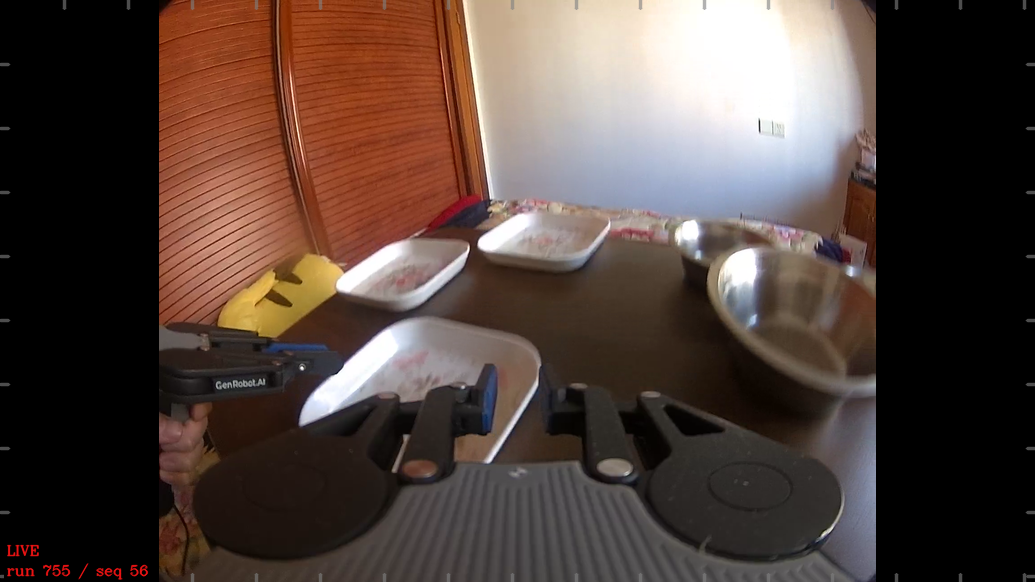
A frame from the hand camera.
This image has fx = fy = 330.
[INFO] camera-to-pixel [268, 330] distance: 57.4 cm
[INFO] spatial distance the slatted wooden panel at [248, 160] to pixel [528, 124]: 183.4 cm
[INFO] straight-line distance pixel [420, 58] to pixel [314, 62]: 46.3 cm
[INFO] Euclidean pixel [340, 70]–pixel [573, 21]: 159.1 cm
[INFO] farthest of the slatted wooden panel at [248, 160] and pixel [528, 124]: pixel [528, 124]
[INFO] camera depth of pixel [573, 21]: 153.9 cm
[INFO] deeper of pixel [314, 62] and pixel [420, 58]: pixel [420, 58]
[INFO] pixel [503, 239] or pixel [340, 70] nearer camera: pixel [503, 239]
